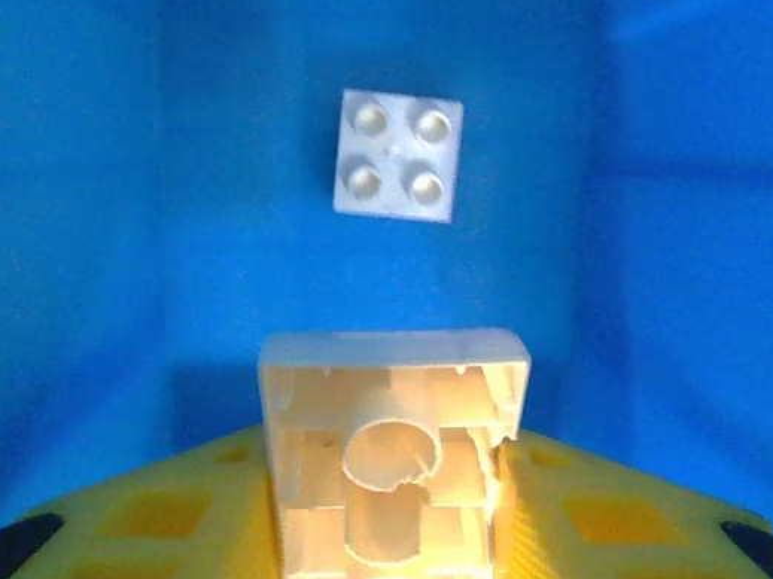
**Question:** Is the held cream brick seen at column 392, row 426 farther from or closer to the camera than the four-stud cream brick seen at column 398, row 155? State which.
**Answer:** Closer.

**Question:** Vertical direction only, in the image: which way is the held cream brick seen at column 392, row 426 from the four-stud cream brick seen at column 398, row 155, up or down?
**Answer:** Down.

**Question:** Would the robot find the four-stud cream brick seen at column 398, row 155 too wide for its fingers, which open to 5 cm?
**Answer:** No.

